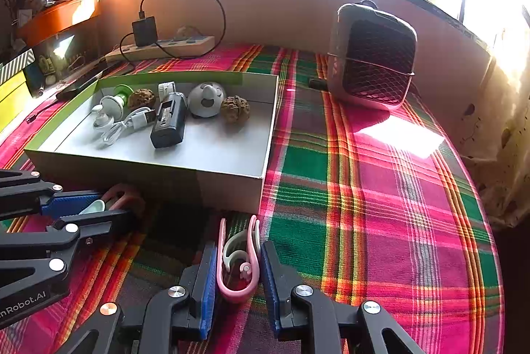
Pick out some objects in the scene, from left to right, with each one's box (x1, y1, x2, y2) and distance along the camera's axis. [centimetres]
open cardboard box: [25, 71, 278, 214]; 17.6 cm
white cable: [102, 107, 154, 146]; 20.4 cm
white power strip: [105, 36, 215, 63]; 35.5 cm
brown walnut: [128, 89, 156, 111]; 20.9 cm
black power adapter: [132, 11, 158, 47]; 36.2 cm
black rectangular device: [150, 92, 187, 148]; 17.6 cm
white round figurine: [188, 82, 226, 118]; 20.9 cm
brown walnut: [220, 96, 250, 124]; 19.0 cm
gray portable heater: [328, 1, 417, 110]; 18.4 cm

